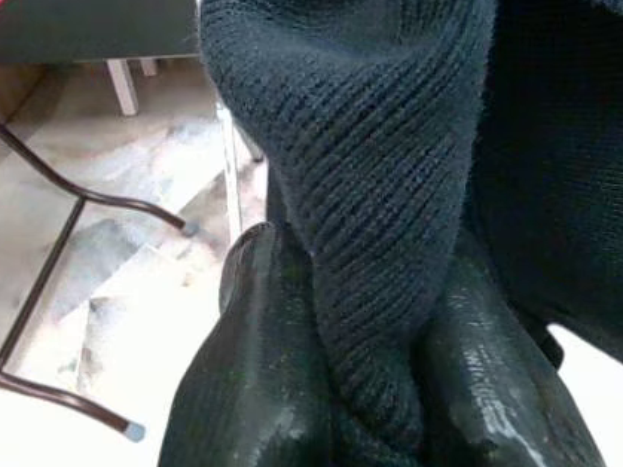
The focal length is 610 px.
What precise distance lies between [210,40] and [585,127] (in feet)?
0.183

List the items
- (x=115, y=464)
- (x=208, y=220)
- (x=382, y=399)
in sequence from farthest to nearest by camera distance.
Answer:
(x=208, y=220), (x=115, y=464), (x=382, y=399)

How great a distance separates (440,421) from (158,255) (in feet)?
3.760

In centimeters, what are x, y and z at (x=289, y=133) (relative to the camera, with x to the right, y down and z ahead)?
(-0.2, -1.0, 6.1)

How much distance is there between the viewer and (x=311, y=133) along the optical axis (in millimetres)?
60

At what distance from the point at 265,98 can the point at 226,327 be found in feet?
0.082

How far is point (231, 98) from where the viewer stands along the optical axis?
0.071 meters

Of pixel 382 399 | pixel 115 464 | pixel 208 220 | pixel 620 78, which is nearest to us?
pixel 382 399

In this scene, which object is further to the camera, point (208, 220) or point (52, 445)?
point (208, 220)

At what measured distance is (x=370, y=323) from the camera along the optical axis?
0.061m

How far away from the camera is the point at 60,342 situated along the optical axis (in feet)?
3.387

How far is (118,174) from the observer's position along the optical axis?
1.351 metres

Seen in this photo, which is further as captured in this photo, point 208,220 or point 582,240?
point 208,220

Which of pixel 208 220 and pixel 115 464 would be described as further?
pixel 208 220

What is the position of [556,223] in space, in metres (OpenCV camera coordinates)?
(0.040, -0.002, 0.097)

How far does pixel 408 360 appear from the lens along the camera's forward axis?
0.205ft

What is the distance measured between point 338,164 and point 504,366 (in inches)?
0.99

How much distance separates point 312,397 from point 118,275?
44.77 inches

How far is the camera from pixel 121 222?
123.5 cm

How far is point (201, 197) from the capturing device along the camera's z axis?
1.270m

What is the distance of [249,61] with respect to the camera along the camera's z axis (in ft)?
0.224

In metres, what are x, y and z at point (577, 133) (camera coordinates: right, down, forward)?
(0.040, -0.015, 0.090)

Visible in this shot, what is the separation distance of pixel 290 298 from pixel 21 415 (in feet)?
3.354
